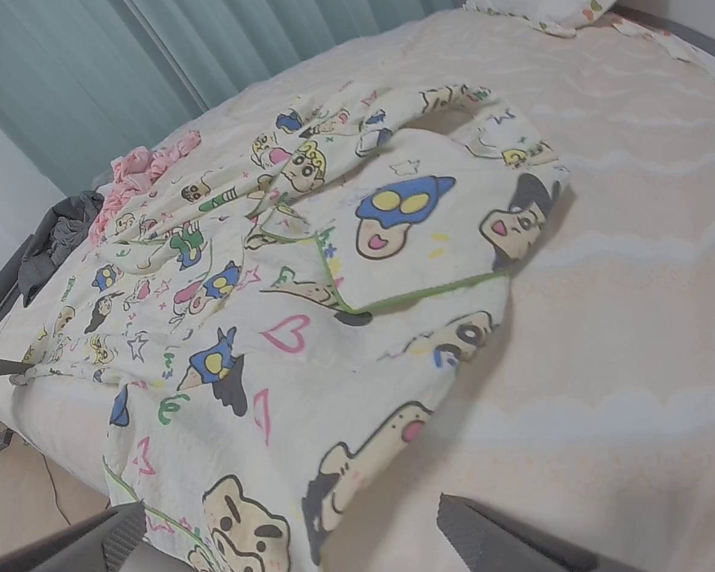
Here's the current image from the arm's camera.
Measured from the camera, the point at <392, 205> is 16.0 cm away.
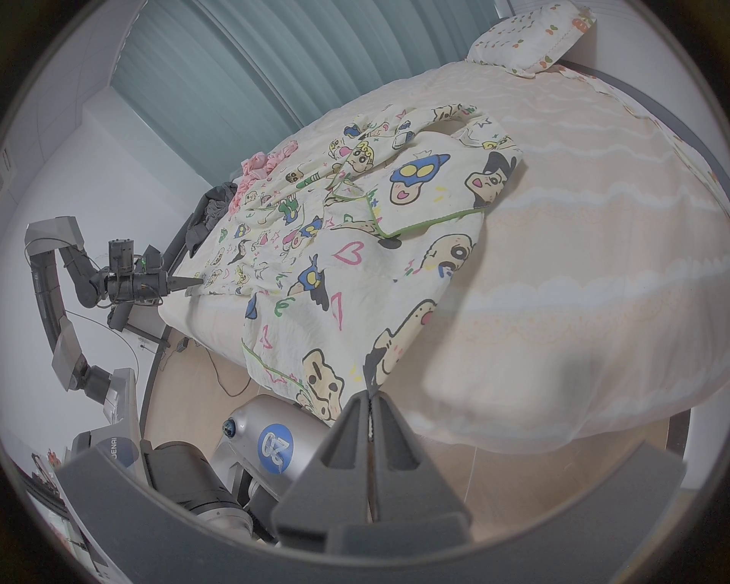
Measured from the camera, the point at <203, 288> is 32.6 cm away.
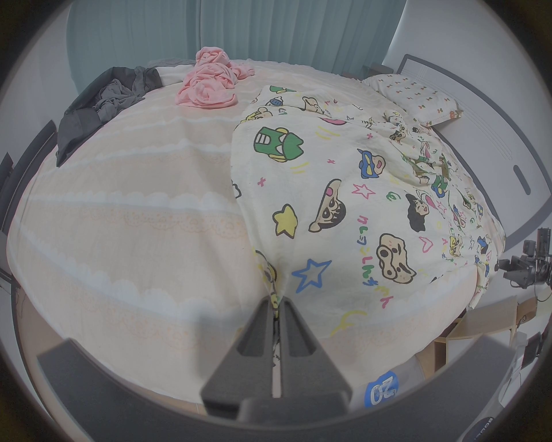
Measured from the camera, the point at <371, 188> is 14.1 cm away.
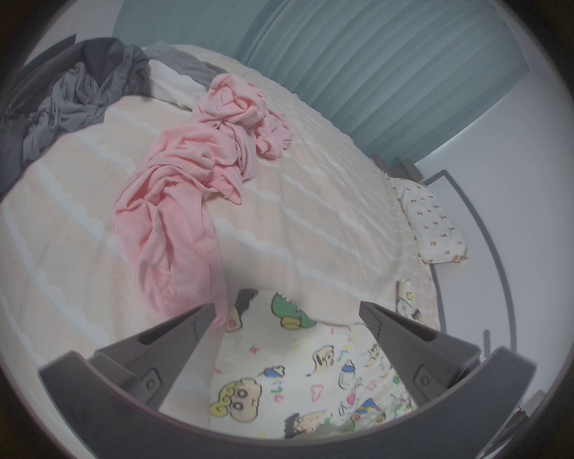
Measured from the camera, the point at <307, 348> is 13.7 cm away.
